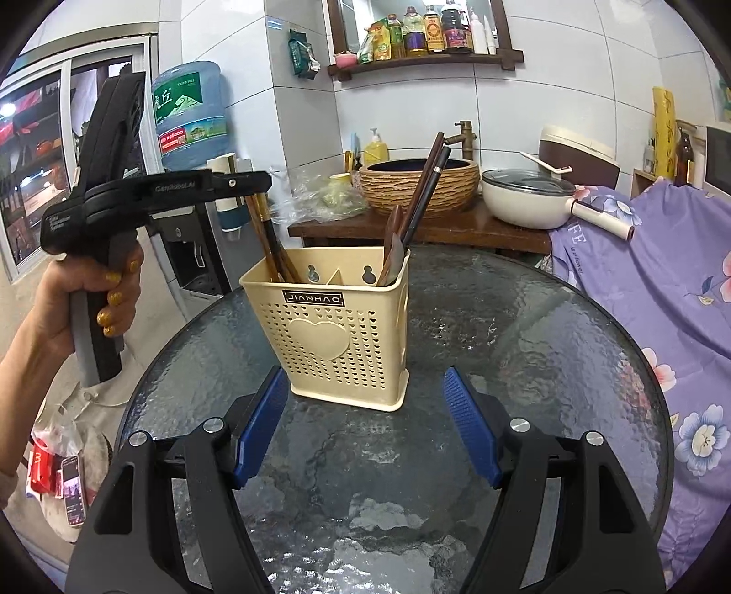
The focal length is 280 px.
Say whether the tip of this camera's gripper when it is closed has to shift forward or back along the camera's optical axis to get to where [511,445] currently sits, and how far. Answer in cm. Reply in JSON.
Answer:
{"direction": "back", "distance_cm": 6.2}

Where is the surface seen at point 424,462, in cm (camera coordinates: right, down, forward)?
(5.6, 15.6, 22.5)

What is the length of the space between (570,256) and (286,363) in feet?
2.234

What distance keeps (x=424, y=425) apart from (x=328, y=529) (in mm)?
142

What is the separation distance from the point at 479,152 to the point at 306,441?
1.099 meters

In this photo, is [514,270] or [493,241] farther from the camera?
[493,241]

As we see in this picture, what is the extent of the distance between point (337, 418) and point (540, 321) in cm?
31.7

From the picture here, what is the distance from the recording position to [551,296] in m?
0.406

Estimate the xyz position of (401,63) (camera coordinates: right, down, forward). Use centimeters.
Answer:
(13.9, -88.0, 79.6)

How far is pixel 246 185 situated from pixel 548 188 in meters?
0.669

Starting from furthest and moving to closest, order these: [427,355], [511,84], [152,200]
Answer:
[511,84]
[427,355]
[152,200]

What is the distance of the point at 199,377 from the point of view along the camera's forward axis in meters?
0.349

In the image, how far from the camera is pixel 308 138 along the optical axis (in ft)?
2.995

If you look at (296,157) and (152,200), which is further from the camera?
(296,157)

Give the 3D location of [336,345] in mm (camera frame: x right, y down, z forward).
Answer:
(-24, 44, 242)

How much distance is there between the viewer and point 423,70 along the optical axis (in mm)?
819

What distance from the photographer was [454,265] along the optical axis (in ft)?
1.753

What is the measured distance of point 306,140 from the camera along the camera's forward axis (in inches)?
35.61

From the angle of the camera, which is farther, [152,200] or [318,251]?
[318,251]

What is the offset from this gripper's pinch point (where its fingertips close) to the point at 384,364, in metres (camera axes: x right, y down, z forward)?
(0.016, 0.025, 0.113)

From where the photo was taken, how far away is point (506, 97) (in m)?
0.761

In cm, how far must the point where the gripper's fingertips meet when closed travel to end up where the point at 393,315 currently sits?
8.6

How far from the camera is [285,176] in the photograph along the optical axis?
853mm

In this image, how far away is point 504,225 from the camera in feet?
2.250

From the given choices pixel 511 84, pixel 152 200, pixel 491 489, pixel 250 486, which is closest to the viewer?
pixel 152 200

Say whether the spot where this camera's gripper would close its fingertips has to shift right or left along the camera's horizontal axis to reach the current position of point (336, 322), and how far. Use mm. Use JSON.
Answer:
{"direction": "left", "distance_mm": 24}

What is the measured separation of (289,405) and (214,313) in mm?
294
